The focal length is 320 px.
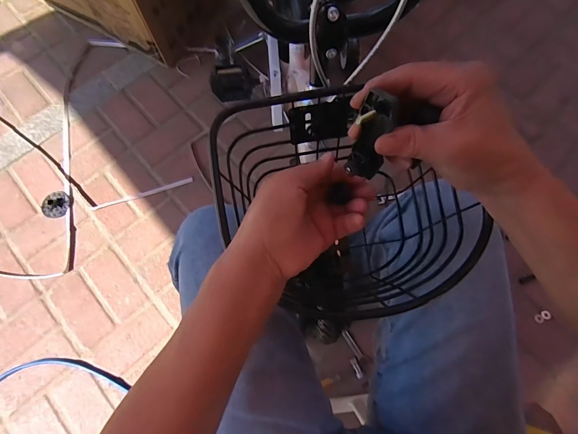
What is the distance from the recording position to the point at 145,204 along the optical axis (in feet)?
3.018

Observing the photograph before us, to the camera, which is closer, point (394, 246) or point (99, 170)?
point (394, 246)

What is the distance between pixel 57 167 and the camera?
3.076ft

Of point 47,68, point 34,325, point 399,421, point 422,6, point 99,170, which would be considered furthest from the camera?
point 422,6

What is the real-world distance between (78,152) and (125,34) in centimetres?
39.4

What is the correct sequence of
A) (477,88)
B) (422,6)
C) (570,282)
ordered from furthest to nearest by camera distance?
(422,6)
(570,282)
(477,88)

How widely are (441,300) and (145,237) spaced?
2.537 ft

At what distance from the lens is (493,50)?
1054 mm

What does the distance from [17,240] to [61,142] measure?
302 mm

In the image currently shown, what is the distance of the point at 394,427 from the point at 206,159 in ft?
2.640

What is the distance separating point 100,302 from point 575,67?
63.47 inches

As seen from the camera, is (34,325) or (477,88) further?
(34,325)

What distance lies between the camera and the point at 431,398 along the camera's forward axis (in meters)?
0.366

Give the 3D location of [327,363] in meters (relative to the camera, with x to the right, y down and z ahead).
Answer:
(0.092, 0.352, 0.777)

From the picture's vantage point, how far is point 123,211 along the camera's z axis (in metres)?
0.909

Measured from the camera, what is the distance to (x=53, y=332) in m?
0.818

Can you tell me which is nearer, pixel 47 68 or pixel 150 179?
pixel 150 179

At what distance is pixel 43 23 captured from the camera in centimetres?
109.4

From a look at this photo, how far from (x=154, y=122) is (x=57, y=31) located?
1.646 ft

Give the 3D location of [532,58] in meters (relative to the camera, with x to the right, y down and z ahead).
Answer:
(0.795, -0.518, 1.052)

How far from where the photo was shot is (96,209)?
2.961ft

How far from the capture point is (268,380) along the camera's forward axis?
1.170ft

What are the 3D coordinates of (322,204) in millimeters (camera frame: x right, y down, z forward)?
(30, -11, 288)
